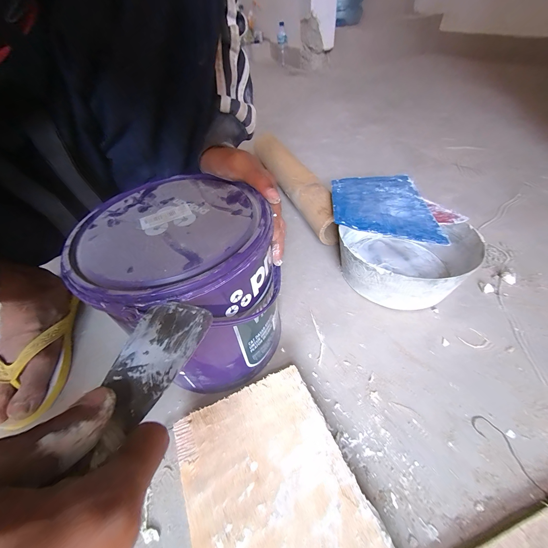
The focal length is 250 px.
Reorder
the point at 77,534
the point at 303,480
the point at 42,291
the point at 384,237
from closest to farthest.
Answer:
1. the point at 77,534
2. the point at 303,480
3. the point at 42,291
4. the point at 384,237

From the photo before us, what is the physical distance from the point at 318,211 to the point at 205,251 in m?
0.296

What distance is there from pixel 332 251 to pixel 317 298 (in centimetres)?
11.1

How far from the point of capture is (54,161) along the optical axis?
0.277m

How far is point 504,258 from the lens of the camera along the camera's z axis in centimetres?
41.1

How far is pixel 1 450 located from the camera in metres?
0.077

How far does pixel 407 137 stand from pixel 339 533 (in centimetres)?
93.2

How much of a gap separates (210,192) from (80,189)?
0.588 feet

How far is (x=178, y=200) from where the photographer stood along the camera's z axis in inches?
9.75

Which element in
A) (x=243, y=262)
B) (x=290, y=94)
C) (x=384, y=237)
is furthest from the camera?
(x=290, y=94)

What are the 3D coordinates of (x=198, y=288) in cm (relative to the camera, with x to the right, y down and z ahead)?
(-5.2, 1.0, 17.2)

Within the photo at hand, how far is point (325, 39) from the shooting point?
56.29 inches

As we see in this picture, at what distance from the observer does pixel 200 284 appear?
0.173 m

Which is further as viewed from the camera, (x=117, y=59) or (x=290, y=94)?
(x=290, y=94)

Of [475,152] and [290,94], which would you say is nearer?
[475,152]

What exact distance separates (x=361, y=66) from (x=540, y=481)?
1.918 metres

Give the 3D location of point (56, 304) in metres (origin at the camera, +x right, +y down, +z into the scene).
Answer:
(-0.310, 0.043, 0.357)

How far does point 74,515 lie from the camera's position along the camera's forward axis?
0.067m

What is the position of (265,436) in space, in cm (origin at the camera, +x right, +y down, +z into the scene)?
(-0.8, 16.0, 24.6)

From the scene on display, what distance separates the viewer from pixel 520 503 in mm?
222

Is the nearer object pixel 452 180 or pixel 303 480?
pixel 303 480

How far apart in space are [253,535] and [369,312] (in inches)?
10.58

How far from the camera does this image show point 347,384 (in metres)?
0.300
